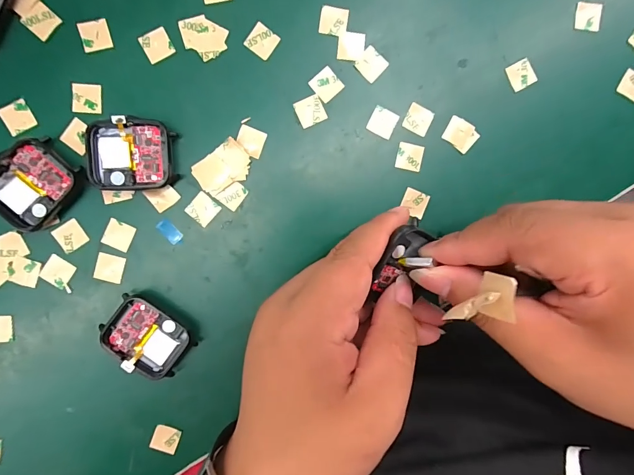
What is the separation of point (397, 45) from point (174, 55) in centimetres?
12.6

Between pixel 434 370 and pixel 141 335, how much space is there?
18.1 cm

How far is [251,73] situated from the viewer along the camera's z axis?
20.2 centimetres

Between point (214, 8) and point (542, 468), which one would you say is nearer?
point (542, 468)

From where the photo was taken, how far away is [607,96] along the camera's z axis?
8.63 inches

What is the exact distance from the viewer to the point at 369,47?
205 millimetres

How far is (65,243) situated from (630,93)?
1.141ft

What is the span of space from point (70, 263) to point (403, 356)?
0.618ft

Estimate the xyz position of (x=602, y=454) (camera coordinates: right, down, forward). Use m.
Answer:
(0.136, 0.103, 0.169)

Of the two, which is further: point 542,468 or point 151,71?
point 151,71

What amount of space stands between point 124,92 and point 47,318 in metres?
0.137

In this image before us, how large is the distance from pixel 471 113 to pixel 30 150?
0.246 m

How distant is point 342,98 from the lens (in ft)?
0.678

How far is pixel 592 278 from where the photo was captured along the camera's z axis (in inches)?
4.76

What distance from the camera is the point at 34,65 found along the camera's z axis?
7.64 inches

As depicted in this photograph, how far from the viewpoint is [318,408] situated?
0.460 feet

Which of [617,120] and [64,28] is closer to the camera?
[64,28]

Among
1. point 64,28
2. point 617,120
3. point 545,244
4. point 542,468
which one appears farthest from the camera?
point 617,120

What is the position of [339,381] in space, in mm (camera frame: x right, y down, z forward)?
(9, 58, 143)

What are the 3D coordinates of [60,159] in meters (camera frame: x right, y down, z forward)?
(-0.138, -0.042, 0.192)

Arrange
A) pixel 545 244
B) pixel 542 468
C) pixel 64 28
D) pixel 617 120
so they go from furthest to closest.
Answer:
pixel 617 120 > pixel 64 28 > pixel 542 468 > pixel 545 244

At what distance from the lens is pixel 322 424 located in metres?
0.140

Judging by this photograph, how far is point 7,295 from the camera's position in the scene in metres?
0.203
